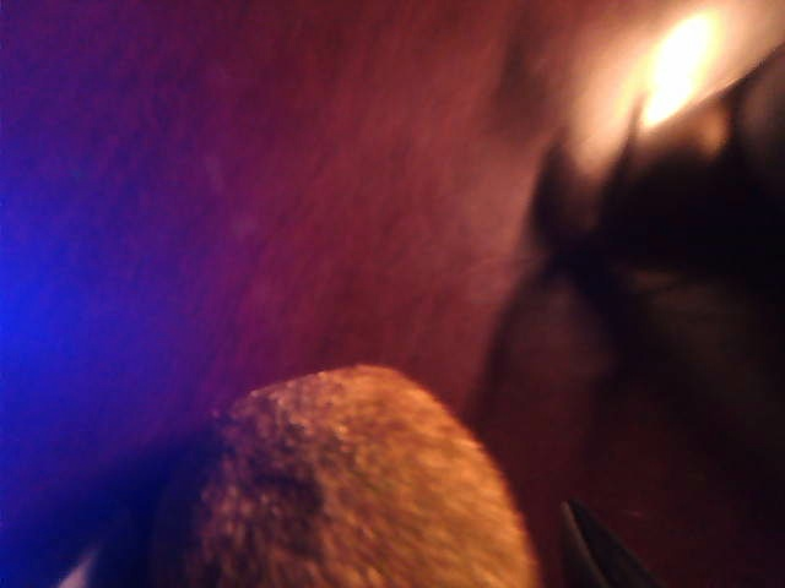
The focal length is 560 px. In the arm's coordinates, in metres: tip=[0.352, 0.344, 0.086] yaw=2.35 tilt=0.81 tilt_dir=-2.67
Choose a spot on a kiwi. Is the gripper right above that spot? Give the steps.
Kiwi: pixel (356, 484)
Where the gripper would land: (347, 509)
Error right in the image ≈ 0.002 m
Error up in the image ≈ 0.004 m
Image right, in the arm's axes = (cos(yaw), sin(yaw)) = (cos(2.35), sin(2.35)) = (-0.703, 0.711)
Image up, in the arm's axes = (-sin(yaw), cos(yaw)) = (-0.711, -0.703)
Move = error right × image right + error up × image up = 0.002 × (-0.703, 0.711) + 0.004 × (-0.711, -0.703) = (-0.004, -0.001) m
Target = tip + move = (0.352, 0.344) + (-0.004, -0.001) = (0.348, 0.343) m
Length of the move = √((-0.004)² + (-0.001)²) = 0.004 m
Lined up (within 0.02 m)? 0.004 < 0.02, so yes
